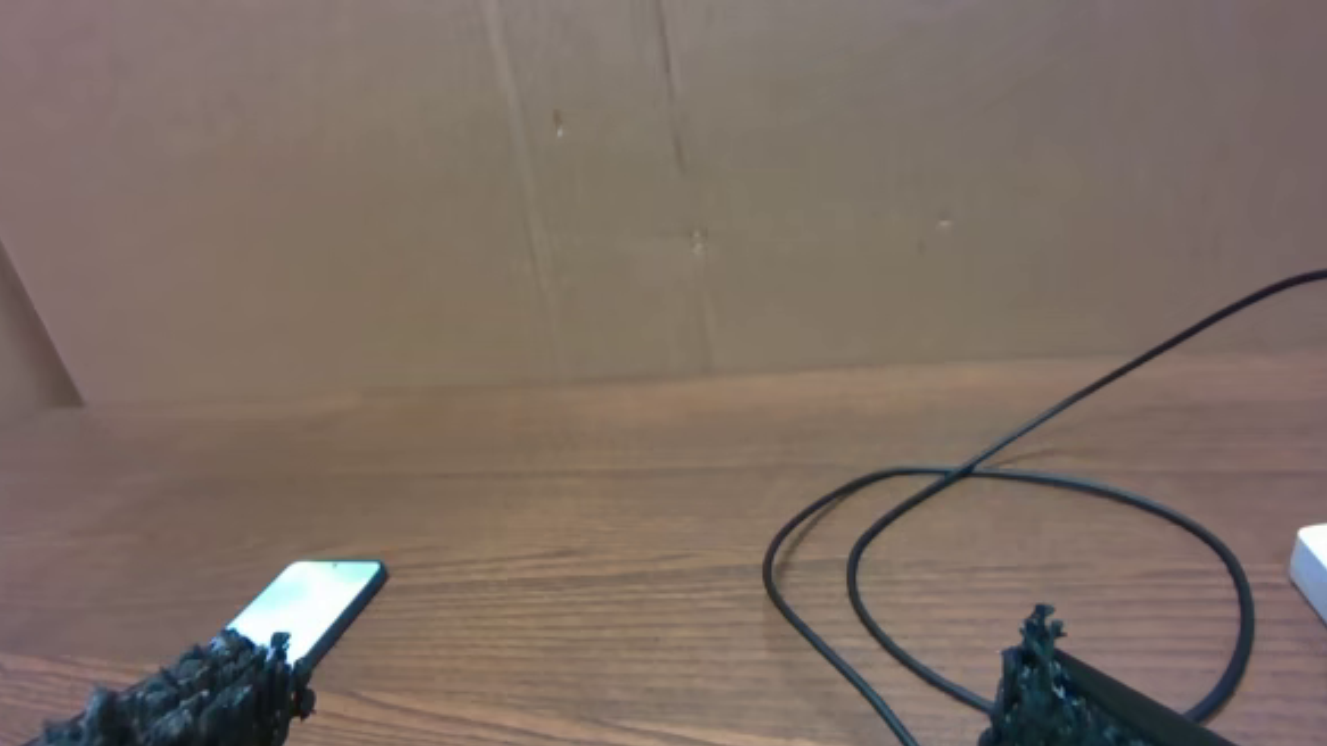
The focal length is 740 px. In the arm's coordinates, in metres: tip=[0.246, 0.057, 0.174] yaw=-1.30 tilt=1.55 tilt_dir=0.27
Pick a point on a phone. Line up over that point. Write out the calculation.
Phone: pixel (317, 594)
Going straight down, the gripper lands: below the image
Offset right in the image ~ -0.235 m
Offset up in the image ~ 0.277 m
Image right, in the arm's axes = (cos(yaw), sin(yaw)) = (cos(-1.30), sin(-1.30)) = (0.267, -0.964)
Image up, in the arm's axes = (-sin(yaw), cos(yaw)) = (0.964, 0.267)
Move = offset right * image right + offset up * image up = -0.235 * (0.267, -0.964) + 0.277 * (0.964, 0.267) = (0.204, 0.300) m
Goal = tip + move = (0.246, 0.057) + (0.204, 0.300) = (0.450, 0.357) m
Length of the move = sqrt(0.204**2 + 0.300**2) = 0.363 m
Lined up already (within 0.02 m)? 0.363 >= 0.02, so no
